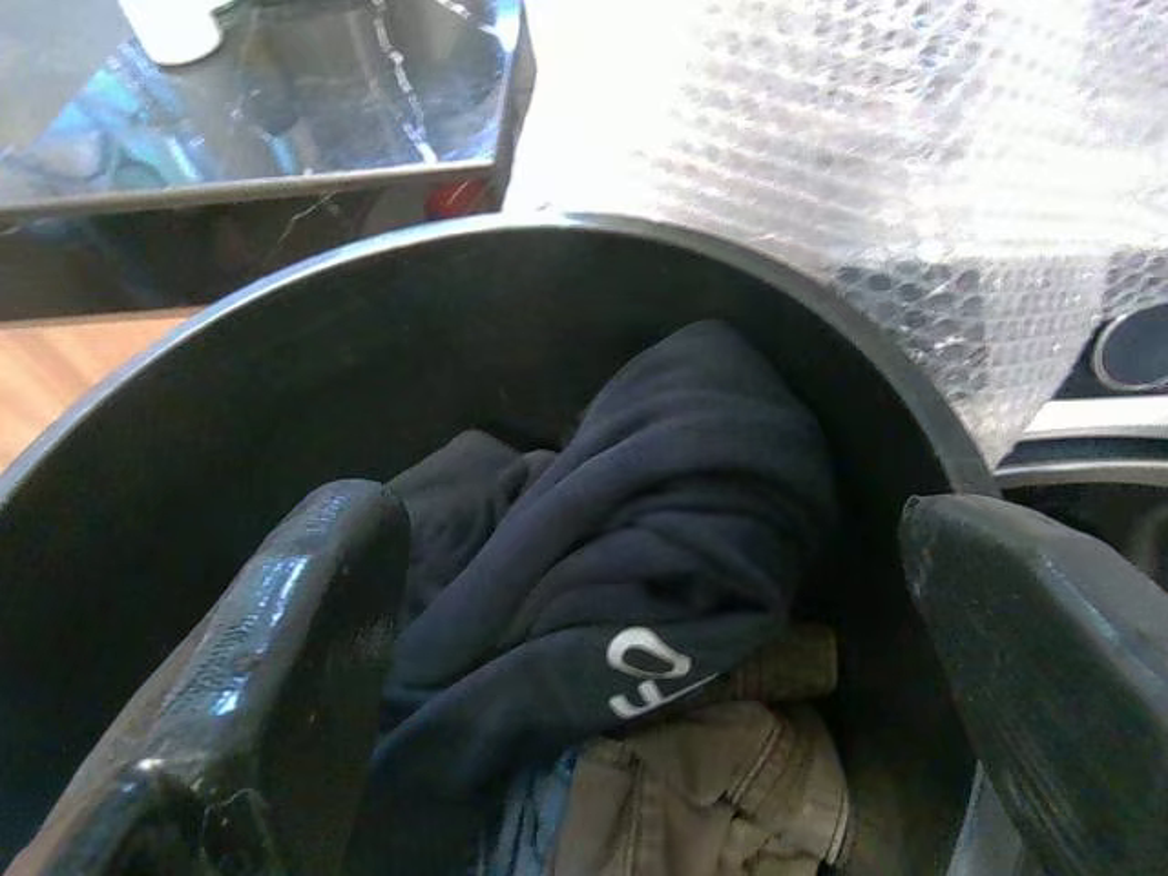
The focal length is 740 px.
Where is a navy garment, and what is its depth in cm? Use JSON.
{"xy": [679, 519], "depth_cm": 23.3}
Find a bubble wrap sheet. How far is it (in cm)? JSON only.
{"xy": [951, 159], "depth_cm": 21.4}
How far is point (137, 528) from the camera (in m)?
0.257
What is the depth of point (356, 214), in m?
0.473
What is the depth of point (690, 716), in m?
0.263
